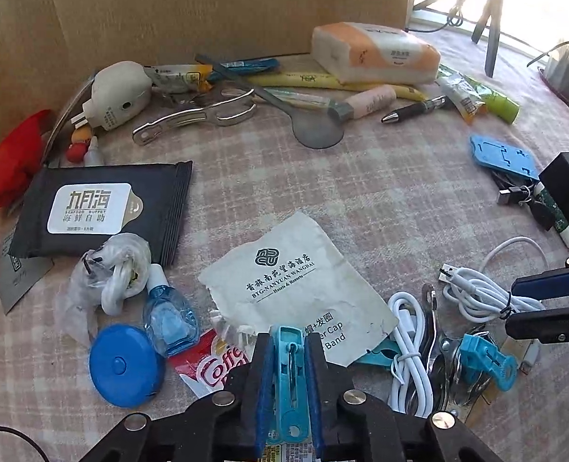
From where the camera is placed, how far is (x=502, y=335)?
147mm

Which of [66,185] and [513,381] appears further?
[66,185]

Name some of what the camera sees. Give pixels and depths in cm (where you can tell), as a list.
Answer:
- white paper packet (294, 286): 14.5 cm
- turquoise clip (289, 382): 10.0 cm
- cardboard sheet (181, 0)
- round tabletop (388, 192): 19.6 cm

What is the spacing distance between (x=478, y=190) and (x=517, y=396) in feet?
0.54

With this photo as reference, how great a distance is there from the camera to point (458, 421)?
55 mm

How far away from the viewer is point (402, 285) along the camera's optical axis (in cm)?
16.5

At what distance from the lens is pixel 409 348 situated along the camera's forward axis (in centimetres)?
12.5

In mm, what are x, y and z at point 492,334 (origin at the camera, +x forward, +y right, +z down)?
(148, 141, 65)

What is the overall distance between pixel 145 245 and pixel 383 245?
0.15 meters

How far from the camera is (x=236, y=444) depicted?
58mm

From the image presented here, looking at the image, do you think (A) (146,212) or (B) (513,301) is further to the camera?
(A) (146,212)

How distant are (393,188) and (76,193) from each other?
0.757ft

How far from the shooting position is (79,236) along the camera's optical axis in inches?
6.28

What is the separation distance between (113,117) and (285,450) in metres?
0.28

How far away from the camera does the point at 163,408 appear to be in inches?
5.17

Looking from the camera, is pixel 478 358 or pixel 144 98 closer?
pixel 478 358

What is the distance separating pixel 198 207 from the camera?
0.626 feet

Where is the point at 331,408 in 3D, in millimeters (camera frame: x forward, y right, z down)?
(71, 14, 51)
